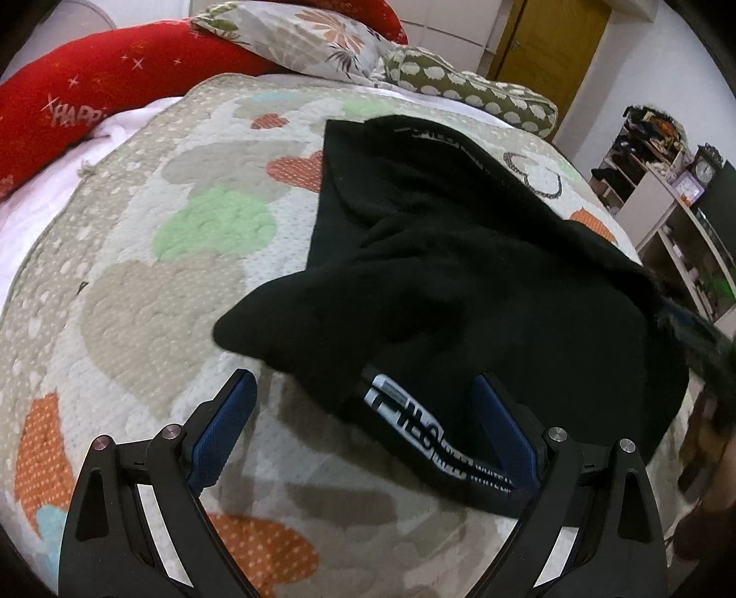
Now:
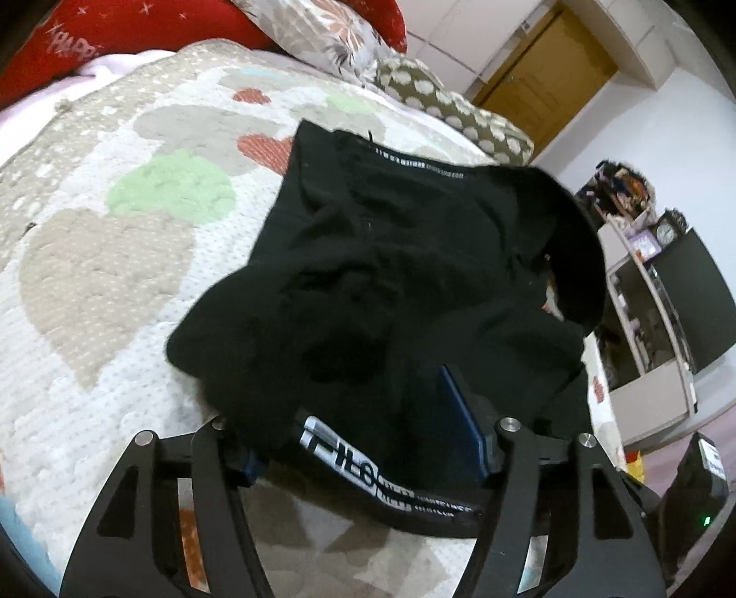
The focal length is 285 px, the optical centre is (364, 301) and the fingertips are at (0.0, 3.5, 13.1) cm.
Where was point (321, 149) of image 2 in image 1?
[351, 157]
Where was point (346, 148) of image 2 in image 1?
[375, 154]
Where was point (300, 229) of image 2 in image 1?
[349, 242]
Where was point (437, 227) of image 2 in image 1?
[481, 207]
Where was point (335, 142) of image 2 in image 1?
[363, 147]
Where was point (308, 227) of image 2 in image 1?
[359, 241]
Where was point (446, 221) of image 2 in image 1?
[489, 201]
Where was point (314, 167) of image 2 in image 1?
[349, 178]
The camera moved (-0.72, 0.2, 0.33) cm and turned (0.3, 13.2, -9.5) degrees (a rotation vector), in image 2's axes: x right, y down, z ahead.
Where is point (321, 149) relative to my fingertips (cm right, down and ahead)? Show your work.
In image 1: (351, 157)
Lens distortion: too large to triangulate
Depth ≈ 22.4 cm
Right of the camera ≈ -3.7 cm
Down from the camera ≈ -13.5 cm
Offset = (right, down, depth) − fingertips = (-3.7, -13.5, 22.4) − (0.0, 3.5, 13.1) = (-3.7, -17.0, 9.3) cm
Between the fingers? no
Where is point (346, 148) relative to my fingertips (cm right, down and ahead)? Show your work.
In image 1: (375, 154)
Lens distortion: too large to triangulate
Depth ≈ 24.1 cm
Right of the camera ≈ -1.7 cm
Down from the camera ≈ -14.5 cm
Offset = (right, down, depth) − fingertips = (-1.7, -14.5, 24.1) − (0.0, 3.5, 13.1) = (-1.7, -18.0, 11.0) cm
Between the fingers? no
